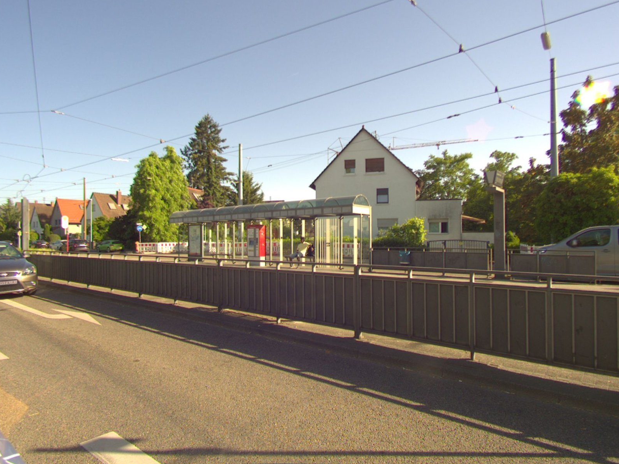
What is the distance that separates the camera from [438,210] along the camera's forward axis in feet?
115

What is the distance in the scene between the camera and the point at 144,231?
43.1m

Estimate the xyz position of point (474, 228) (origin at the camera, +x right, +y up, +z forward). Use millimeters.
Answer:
(17655, 402, 42572)

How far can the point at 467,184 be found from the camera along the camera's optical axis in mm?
55527

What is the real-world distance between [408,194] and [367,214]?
2140cm

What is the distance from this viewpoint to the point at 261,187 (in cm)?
6452

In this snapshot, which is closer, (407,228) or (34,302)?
(34,302)

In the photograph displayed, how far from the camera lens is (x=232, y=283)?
22.0 ft

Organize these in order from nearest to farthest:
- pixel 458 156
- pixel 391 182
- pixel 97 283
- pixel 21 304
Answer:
pixel 21 304 < pixel 97 283 < pixel 391 182 < pixel 458 156

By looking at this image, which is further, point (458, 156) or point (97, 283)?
point (458, 156)

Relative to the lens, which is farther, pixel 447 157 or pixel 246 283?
pixel 447 157

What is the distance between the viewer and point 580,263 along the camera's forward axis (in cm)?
1161

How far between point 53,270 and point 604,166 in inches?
1070

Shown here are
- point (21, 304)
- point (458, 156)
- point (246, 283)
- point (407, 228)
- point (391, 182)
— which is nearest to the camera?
point (246, 283)

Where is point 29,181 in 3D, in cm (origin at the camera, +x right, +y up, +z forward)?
(-1845, 320, 2443)

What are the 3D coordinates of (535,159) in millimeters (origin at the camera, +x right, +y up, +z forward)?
(14296, 4475, 25478)

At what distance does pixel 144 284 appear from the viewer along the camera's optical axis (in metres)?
8.46

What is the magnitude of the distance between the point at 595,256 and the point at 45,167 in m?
24.4

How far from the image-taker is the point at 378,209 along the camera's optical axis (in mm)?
36222

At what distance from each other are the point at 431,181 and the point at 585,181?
38.8 metres

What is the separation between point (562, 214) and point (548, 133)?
4.07m

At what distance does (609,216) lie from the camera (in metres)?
19.2

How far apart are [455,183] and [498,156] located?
592 inches
